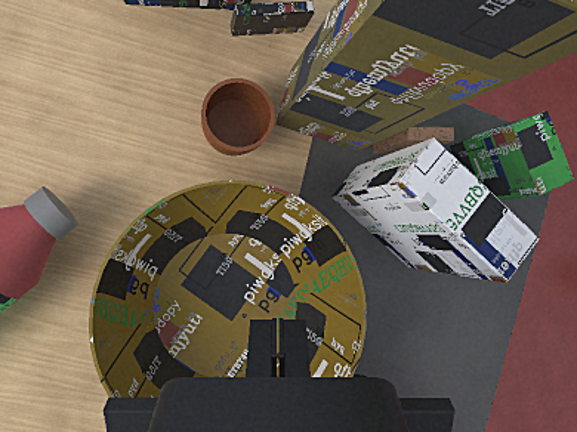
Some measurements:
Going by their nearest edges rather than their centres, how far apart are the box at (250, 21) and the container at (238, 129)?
4.0 centimeters
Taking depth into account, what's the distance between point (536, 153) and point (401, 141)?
8.1 centimeters
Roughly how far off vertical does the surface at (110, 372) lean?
20 degrees
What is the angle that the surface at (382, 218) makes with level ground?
90 degrees
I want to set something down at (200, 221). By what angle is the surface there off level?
54 degrees
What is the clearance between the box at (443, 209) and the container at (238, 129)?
6.3 centimeters
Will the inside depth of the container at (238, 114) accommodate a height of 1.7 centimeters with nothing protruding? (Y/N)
Y
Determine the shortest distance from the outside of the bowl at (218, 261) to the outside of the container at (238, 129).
2.6 centimeters
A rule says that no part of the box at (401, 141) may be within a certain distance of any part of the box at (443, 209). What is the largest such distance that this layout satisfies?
1.5 centimeters
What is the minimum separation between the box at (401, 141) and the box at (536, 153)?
2.9 centimeters
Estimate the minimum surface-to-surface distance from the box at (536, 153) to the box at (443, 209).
4.1 centimeters
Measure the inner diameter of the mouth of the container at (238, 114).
4.1 centimeters
